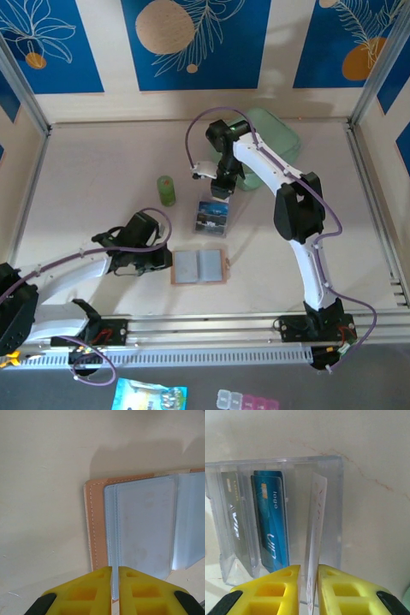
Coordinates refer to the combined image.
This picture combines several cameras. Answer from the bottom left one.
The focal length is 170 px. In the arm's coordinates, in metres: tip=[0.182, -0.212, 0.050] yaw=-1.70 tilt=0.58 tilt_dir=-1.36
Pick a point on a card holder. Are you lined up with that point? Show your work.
Card holder: at (155, 530)
Where the gripper would land: (91, 551)
Gap right in the image ≈ 0.055 m
Gap up in the image ≈ 0.006 m
Image right, in the arm's axes = (cos(yaw), sin(yaw)) = (cos(-1.70), sin(-1.70)) = (-0.129, -0.992)
Image up, in the arm's axes = (-sin(yaw), cos(yaw)) = (0.992, -0.129)
Move = gap right × image right + gap up × image up = 0.055 × (-0.129, -0.992) + 0.006 × (0.992, -0.129) = (-0.001, -0.055) m
Target = tip + move = (0.182, -0.212) + (-0.001, -0.055) = (0.181, -0.267) m
Length of the move = √((-0.001)² + (-0.055)²) = 0.055 m
Lined up (within 0.02 m)? 0.055 ≥ 0.02, so no
